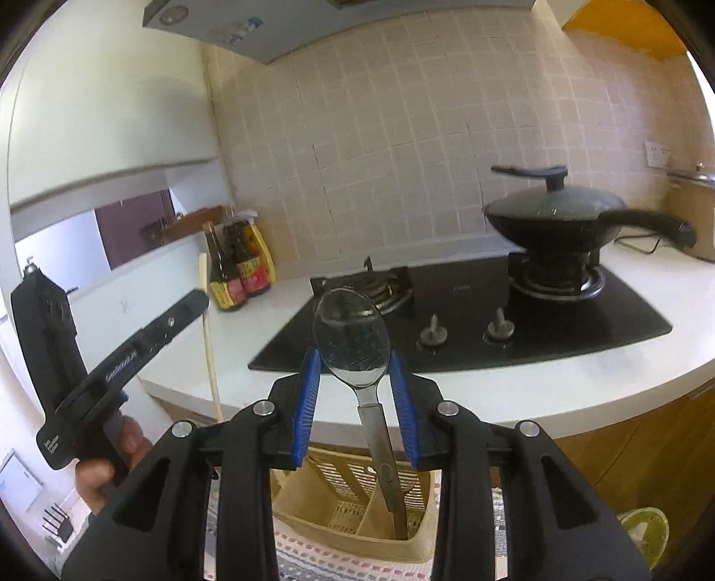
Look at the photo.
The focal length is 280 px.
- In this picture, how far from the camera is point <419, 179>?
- Roughly 71.1 cm
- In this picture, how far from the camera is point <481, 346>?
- Roughly 35.3 cm
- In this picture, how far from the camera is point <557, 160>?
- Roughly 55.7 cm
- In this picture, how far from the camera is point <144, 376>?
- Roughly 49.0 cm
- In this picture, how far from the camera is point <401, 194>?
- Roughly 74.4 cm
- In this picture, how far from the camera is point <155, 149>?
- Roughly 56.7 cm
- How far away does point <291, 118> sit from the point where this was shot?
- Roughly 72.5 cm
